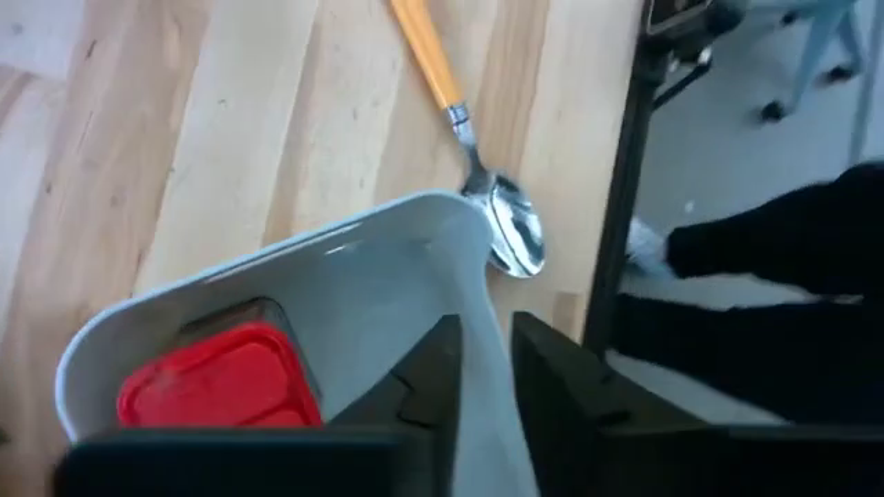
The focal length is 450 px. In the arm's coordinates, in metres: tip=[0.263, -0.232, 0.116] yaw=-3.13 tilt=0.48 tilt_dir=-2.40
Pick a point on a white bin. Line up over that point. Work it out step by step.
White bin: at (369, 276)
Spot straight below the gripper: (376, 283)
Offset right in the image: about -0.003 m
Offset up in the image: about 0.004 m
Image right, in the arm's axes = (cos(yaw), sin(yaw)) = (cos(-3.13), sin(-3.13)) = (-1.000, -0.012)
Image up, in the arm's axes = (-sin(yaw), cos(yaw)) = (0.012, -1.000)
Move = offset right * image right + offset up * image up = -0.003 * (-1.000, -0.012) + 0.004 * (0.012, -1.000) = (0.003, -0.004) m
Target = tip + move = (0.263, -0.232) + (0.003, -0.004) = (0.266, -0.236) m
Length of the move = sqrt(0.003^2 + (-0.004)^2) = 0.005 m
Lined up before the move (within 0.02 m)? 0.005 < 0.02, so yes
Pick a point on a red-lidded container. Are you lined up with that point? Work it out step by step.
Red-lidded container: at (228, 381)
Spot straight below the gripper: (376, 283)
Offset right in the image: about -0.061 m
Offset up in the image: about -0.018 m
Image right, in the arm's axes = (cos(yaw), sin(yaw)) = (cos(-3.13), sin(-3.13)) = (-1.000, -0.012)
Image up, in the arm's axes = (-sin(yaw), cos(yaw)) = (0.012, -1.000)
Move = offset right * image right + offset up * image up = -0.061 * (-1.000, -0.012) + (-0.018) * (0.012, -1.000) = (0.061, 0.019) m
Target = tip + move = (0.263, -0.232) + (0.061, 0.019) = (0.324, -0.213) m
Length of the move = sqrt(0.061^2 + 0.019^2) = 0.064 m
Lined up (within 0.02 m)? 0.064 >= 0.02, so no
